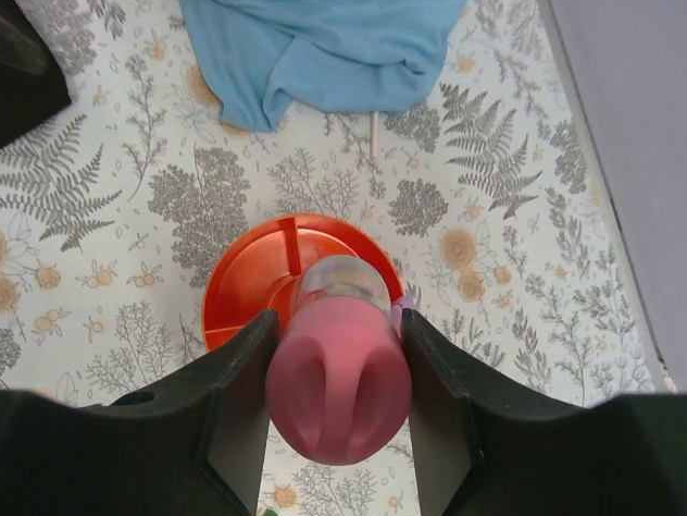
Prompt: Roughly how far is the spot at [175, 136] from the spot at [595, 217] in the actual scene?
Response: Around 445 millimetres

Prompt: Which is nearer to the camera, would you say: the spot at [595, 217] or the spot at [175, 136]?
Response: The spot at [175, 136]

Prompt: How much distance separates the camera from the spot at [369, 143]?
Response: Around 423 millimetres

